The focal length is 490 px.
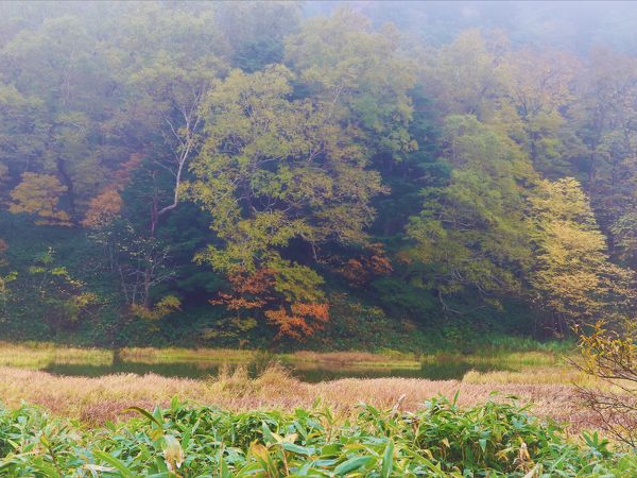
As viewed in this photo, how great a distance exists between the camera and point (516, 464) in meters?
2.21

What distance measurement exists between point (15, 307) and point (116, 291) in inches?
197

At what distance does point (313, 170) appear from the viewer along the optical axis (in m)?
28.6

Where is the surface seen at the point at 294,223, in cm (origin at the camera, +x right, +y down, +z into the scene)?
(-129, -83, 2613)

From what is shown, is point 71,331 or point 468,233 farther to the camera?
point 468,233

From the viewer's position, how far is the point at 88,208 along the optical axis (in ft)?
107

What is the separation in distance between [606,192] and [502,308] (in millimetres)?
12989

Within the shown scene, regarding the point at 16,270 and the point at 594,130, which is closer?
the point at 16,270

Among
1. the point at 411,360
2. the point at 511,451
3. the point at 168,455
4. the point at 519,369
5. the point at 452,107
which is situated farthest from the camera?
the point at 452,107

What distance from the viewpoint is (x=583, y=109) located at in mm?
38622

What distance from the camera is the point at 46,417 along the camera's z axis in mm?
2206

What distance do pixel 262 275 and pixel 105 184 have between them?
48.2 feet

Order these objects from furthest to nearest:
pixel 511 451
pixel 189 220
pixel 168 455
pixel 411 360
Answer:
pixel 189 220, pixel 411 360, pixel 511 451, pixel 168 455

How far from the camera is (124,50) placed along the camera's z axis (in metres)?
32.7

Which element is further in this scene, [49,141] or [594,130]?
[594,130]

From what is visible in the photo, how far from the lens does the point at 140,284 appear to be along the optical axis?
26.3 m

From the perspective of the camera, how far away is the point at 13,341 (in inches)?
905

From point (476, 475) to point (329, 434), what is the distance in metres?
0.96

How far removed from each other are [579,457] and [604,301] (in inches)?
1253

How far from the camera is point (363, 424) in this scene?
7.32ft

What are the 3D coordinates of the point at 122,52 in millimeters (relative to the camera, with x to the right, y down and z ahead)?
(-12663, -12044, 31288)

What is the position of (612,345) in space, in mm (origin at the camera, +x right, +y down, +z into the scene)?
(1944, 706, 3249)

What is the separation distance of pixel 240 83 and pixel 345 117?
7222 millimetres
